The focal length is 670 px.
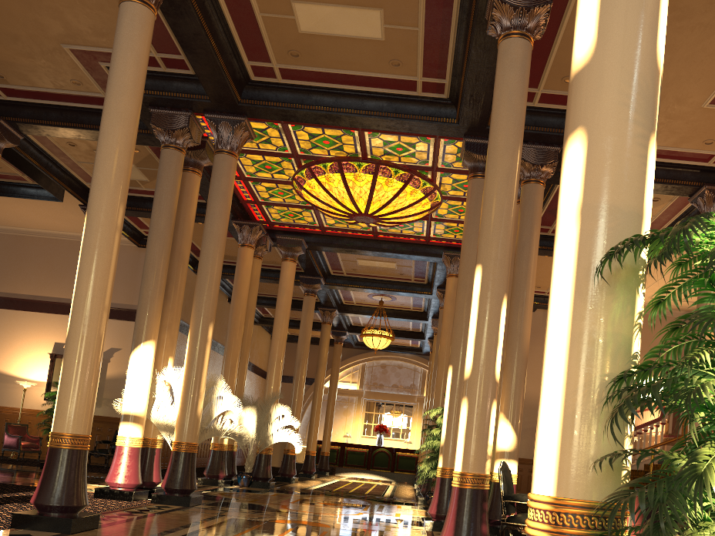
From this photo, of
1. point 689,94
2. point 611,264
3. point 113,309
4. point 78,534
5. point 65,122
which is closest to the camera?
point 611,264

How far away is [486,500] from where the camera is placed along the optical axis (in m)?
6.05

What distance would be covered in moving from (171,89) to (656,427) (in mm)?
11749

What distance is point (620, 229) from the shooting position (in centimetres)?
241

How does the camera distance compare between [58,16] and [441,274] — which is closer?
[58,16]

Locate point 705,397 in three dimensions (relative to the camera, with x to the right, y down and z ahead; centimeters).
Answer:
(110, 40, 201)

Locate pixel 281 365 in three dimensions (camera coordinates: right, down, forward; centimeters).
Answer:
(-176, 227, 1571)

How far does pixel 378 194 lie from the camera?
12833mm

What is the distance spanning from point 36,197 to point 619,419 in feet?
52.9

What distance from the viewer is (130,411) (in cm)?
991

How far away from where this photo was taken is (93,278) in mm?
6873

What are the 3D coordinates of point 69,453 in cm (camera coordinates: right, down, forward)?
(-273, 177, 642)

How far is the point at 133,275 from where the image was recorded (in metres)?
19.4

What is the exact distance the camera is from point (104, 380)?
61.3ft

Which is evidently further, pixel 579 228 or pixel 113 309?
pixel 113 309

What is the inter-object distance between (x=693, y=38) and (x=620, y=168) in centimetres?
688

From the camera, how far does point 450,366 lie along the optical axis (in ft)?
32.3

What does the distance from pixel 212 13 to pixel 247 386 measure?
20911mm

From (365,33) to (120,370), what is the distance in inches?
511

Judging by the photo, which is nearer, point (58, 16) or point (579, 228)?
point (579, 228)

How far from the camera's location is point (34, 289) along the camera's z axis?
64.1ft

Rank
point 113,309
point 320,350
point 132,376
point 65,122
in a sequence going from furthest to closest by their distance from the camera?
point 320,350, point 113,309, point 65,122, point 132,376

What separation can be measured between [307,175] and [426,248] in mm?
4495
